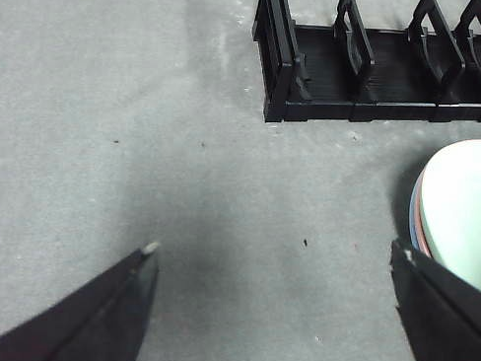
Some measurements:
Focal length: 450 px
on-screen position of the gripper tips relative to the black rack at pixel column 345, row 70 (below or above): below
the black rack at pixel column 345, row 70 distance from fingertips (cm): 36
